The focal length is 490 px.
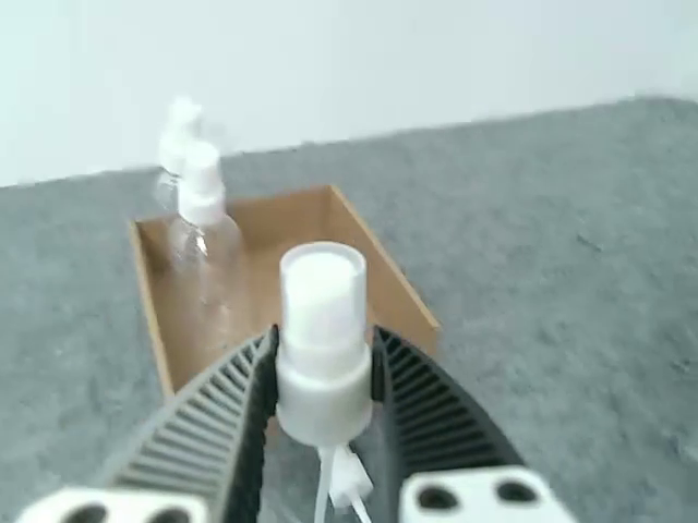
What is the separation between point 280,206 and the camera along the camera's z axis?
1.246ft

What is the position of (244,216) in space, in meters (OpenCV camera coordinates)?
(-0.078, -0.037, 0.372)

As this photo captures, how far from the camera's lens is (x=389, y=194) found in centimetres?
41.9

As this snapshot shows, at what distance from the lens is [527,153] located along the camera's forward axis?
474 millimetres

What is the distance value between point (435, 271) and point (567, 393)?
11.5 centimetres

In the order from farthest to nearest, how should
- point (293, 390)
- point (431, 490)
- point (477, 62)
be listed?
1. point (477, 62)
2. point (293, 390)
3. point (431, 490)

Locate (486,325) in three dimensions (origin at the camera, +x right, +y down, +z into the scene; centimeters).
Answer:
(9.1, 3.9, 32.1)

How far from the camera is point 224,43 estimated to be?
1.402ft

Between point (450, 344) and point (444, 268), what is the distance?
0.07 metres

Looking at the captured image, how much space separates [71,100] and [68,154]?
51 mm

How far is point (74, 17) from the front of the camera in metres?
0.37

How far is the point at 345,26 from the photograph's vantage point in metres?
0.46

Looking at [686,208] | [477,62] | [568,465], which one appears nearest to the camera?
[568,465]

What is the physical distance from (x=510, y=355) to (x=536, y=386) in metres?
0.02

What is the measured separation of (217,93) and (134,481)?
1.420 ft

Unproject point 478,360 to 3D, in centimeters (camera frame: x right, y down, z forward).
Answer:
(8.1, 5.8, 30.4)

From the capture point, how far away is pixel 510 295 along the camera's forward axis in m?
0.34

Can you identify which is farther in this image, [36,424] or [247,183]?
[247,183]

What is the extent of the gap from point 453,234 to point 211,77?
25.8cm

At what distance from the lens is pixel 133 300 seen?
0.34 m

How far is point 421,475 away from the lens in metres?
0.08

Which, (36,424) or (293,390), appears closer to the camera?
(293,390)

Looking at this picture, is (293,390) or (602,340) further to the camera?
(602,340)
